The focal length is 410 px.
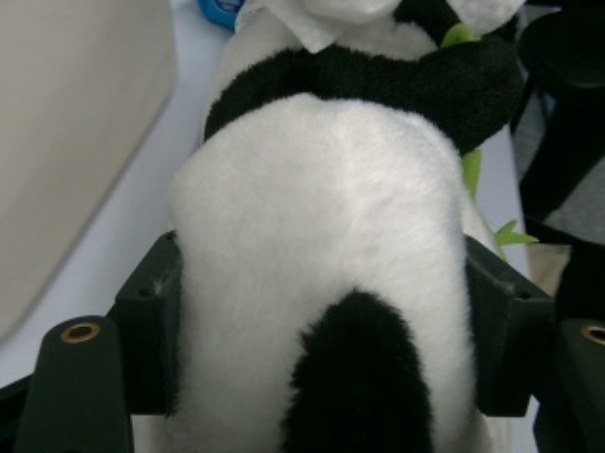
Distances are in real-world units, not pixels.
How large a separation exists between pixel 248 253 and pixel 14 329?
7.97 inches

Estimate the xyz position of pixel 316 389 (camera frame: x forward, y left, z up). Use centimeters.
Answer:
(7.6, -0.3, -3.0)

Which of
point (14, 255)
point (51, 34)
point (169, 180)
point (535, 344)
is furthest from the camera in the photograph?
point (169, 180)

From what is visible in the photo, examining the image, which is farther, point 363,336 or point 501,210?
point 501,210

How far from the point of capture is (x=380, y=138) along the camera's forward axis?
3.49 inches

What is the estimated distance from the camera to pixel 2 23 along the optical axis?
13.9 centimetres

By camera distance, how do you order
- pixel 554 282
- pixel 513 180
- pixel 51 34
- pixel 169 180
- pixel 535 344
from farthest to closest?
1. pixel 554 282
2. pixel 513 180
3. pixel 169 180
4. pixel 51 34
5. pixel 535 344

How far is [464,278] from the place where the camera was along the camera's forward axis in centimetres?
8.7

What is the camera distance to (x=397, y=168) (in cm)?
8.7

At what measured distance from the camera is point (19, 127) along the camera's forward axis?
0.17 m

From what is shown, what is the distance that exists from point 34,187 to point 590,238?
4.555 ft

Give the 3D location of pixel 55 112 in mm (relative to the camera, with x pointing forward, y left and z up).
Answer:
(185, 116, 54)

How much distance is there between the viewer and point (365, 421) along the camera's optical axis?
0.237ft

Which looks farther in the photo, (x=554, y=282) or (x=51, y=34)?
(x=554, y=282)

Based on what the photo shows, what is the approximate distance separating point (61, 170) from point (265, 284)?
17.5cm

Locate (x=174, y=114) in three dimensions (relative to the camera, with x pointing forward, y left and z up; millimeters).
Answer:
(300, 96, 84)

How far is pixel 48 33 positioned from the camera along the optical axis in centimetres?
16.3

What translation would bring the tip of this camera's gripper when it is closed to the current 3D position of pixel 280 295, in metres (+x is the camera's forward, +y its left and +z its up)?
(-0.032, 0.007, -0.006)

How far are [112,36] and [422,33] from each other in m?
0.16

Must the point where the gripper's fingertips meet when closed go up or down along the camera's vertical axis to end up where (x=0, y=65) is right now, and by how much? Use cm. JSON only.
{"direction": "up", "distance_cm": 6.8}

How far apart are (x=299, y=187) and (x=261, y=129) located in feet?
0.06

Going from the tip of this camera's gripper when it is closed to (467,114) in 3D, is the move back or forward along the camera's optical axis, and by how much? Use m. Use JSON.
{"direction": "forward", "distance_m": 0.024}

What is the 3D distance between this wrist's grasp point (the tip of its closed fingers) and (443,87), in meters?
0.07

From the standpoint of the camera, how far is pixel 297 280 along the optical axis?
0.267 ft

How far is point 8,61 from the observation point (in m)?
0.15

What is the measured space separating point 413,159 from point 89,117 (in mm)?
190

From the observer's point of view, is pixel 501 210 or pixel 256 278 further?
pixel 501 210
